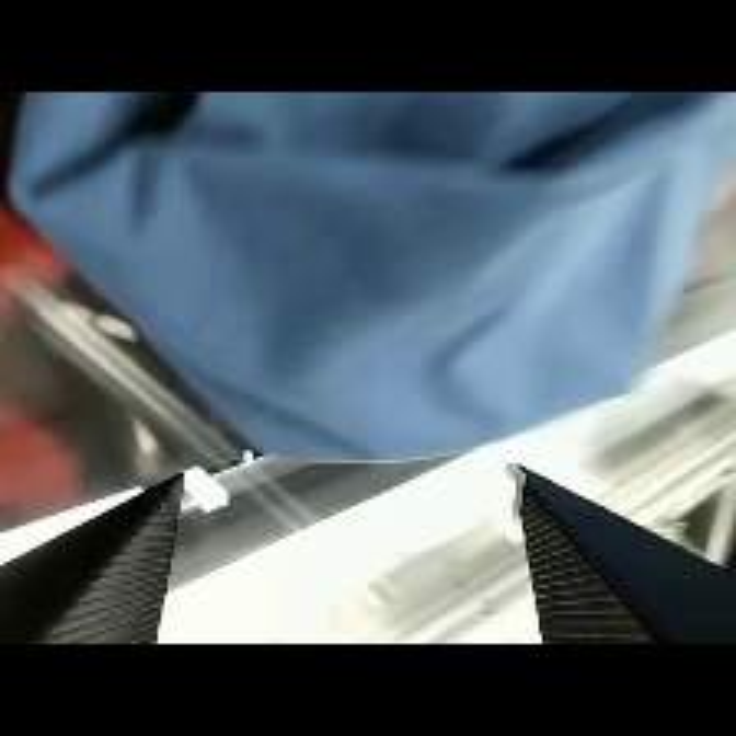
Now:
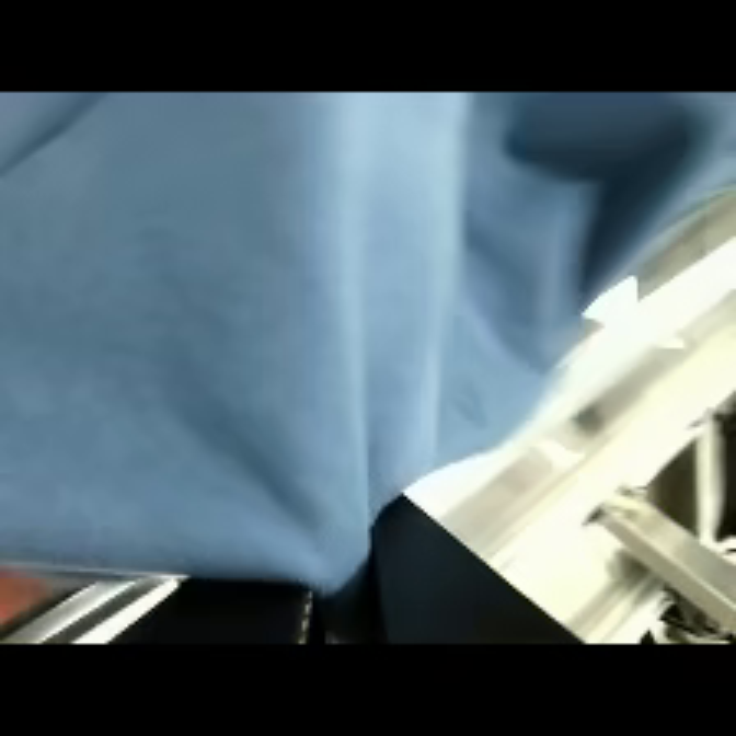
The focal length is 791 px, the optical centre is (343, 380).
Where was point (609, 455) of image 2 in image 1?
[658, 481]
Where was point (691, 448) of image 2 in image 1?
[720, 492]
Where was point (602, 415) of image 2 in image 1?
[665, 440]
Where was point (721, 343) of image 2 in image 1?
out of view
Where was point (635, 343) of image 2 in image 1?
[714, 376]
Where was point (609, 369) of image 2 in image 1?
[686, 396]
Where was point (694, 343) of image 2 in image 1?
out of view
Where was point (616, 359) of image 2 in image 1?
[694, 387]
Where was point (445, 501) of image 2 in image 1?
[516, 488]
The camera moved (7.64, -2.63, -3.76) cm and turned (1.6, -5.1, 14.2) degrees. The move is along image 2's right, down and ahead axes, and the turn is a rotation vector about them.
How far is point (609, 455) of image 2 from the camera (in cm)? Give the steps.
Same point in image 1: (658, 481)
Lens distortion: small
With the camera's turn undone = (658, 481) rotated by (-1.6, 5.1, -14.2) degrees = (762, 415)
Parallax in x = 762 - 609 = 153 px
Pixels from centre = 762 - 343 = 419 px
Depth = (focal length * move right - pixels from centre * move ahead) / parallax = (791 * 7.64 - 419 * (-3.76)) / 153 = (6043.24 - (-1575.44)) / 153 = 7618.68 / 153 = 49.8 cm
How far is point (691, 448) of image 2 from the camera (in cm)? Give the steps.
Same point in image 1: (720, 492)
Lens distortion: small
With the camera's turn undone = (720, 492) rotated by (-1.6, 5.1, -14.2) degrees = (831, 410)
Parallax in x = 831 - 691 = 140 px
Pixels from centre = 831 - 343 = 488 px
Depth = (focal length * move right - pixels from centre * move ahead) / parallax = (791 * 7.64 - 488 * (-3.76)) / 140 = (6043.24 - (-1834.88)) / 140 = 7878.12 / 140 = 56.3 cm
